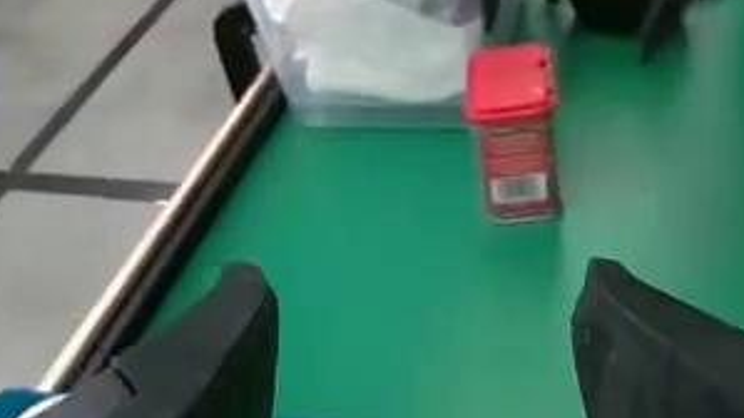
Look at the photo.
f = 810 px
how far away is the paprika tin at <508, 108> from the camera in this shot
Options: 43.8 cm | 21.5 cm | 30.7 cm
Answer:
43.8 cm
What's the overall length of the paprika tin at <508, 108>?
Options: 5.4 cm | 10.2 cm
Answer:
10.2 cm
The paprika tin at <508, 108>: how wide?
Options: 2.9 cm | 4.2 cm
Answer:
4.2 cm
